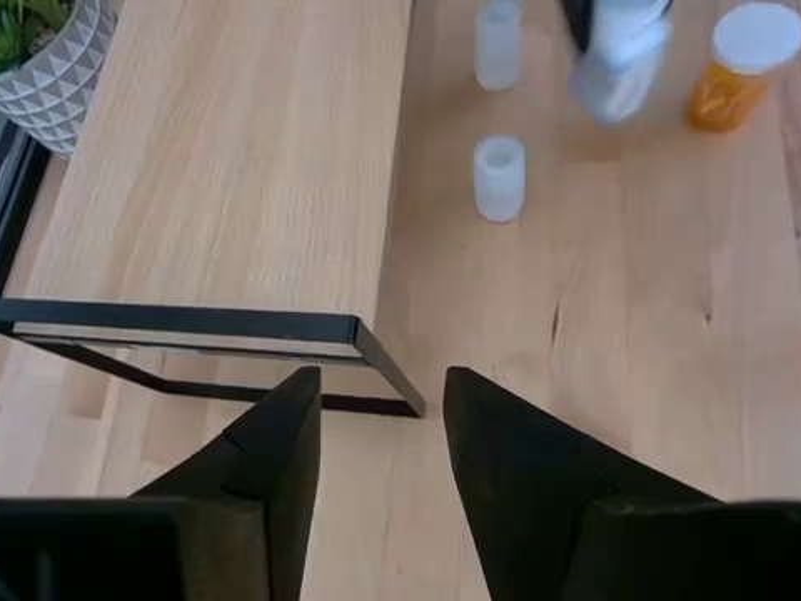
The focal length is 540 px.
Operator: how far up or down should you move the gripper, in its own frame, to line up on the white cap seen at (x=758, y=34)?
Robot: 0.098 m up
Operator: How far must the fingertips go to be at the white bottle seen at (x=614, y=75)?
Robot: 0.303 m
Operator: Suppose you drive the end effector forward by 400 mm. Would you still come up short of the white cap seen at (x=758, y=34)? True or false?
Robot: false
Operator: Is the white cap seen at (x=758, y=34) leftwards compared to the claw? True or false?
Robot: false
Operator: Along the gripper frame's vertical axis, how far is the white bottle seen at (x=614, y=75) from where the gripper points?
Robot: 0.075 m up
